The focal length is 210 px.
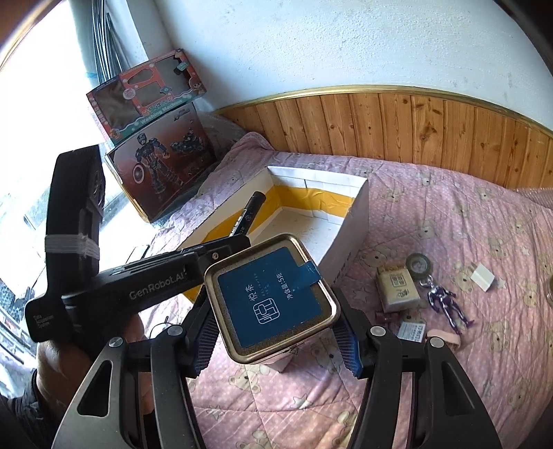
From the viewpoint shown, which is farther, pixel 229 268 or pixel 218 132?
pixel 218 132

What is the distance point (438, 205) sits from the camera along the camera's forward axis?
0.377 meters

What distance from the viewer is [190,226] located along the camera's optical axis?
0.598m

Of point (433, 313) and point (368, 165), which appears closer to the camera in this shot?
point (433, 313)

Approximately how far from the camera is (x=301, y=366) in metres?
0.253

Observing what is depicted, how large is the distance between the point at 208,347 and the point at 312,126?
2.316ft

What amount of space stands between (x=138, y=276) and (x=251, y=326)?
0.193ft

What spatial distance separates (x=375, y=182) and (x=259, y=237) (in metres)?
0.325

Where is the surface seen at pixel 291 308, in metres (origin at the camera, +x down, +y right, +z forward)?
(0.028, 0.006, 0.078)

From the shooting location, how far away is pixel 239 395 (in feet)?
0.783

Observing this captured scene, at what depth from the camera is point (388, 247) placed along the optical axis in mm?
351

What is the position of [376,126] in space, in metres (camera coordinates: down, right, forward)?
(-0.309, 0.288, 0.505)

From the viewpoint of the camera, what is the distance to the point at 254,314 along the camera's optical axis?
0.257ft

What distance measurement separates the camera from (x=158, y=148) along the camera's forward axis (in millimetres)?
688

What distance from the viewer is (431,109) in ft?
1.192

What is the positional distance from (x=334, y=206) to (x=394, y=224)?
5.21 inches

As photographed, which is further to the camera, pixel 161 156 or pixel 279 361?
pixel 161 156

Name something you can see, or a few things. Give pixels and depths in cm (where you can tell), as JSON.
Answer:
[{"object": "marker", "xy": [251, 211], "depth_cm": 19.2}, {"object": "box", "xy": [356, 221], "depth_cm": 31.1}, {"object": "blue label", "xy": [273, 301], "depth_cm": 8.0}, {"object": "tape roll", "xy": [419, 264], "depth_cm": 29.8}, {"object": "small carton", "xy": [397, 290], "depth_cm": 25.8}, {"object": "white cube", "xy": [483, 276]}]
